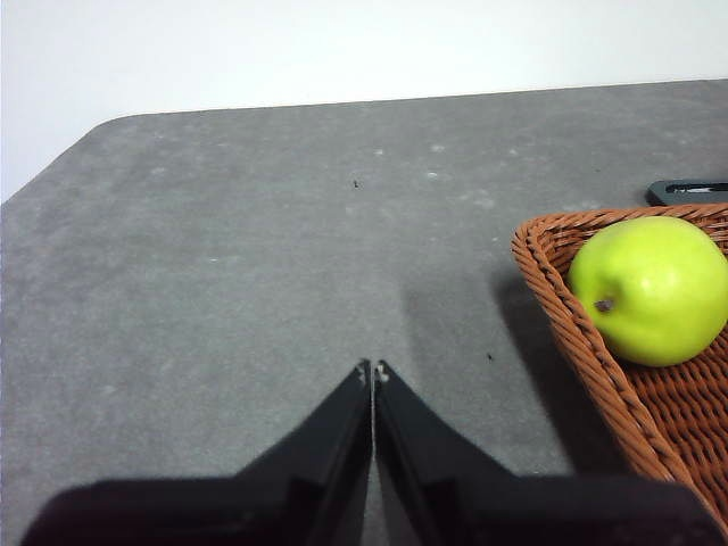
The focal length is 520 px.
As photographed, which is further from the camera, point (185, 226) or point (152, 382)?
point (185, 226)

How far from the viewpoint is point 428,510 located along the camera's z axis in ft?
0.228

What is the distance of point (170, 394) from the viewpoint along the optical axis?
0.283 metres

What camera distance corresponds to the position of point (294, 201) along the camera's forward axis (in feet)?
1.554

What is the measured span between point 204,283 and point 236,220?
0.095 m

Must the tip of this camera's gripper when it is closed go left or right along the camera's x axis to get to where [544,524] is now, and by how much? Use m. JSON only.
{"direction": "right", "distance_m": 0.017}

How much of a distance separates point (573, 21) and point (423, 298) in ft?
1.809

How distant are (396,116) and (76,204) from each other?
0.384 meters

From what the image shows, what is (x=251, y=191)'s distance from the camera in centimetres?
49.4

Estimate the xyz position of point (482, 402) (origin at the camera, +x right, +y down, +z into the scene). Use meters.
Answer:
(0.057, 0.067, 0.270)

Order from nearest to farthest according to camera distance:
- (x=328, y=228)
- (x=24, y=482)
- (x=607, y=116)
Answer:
(x=24, y=482)
(x=328, y=228)
(x=607, y=116)

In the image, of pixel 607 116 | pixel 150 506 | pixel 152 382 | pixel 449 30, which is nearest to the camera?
pixel 150 506

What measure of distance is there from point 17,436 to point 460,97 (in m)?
0.650

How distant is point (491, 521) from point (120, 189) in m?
0.538

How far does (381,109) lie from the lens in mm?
695

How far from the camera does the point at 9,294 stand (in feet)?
1.209

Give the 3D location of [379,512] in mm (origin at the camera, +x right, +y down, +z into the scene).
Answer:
(3, 103, 223)

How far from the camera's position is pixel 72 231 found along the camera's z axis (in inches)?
17.39

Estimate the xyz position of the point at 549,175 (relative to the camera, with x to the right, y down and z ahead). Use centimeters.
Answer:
(17.1, -9.5, 50.0)

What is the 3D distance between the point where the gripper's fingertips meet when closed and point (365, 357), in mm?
170

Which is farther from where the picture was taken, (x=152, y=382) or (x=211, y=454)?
(x=152, y=382)

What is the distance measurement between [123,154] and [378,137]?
29.2 cm

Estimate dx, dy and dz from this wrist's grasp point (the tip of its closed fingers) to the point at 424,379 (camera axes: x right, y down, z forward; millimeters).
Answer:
(29, 32, 153)

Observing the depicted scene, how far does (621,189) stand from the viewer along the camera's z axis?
0.471m

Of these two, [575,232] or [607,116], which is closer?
[575,232]

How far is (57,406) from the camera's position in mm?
279

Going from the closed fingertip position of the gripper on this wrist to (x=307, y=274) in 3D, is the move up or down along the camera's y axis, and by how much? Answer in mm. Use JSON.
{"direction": "up", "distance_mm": 26}
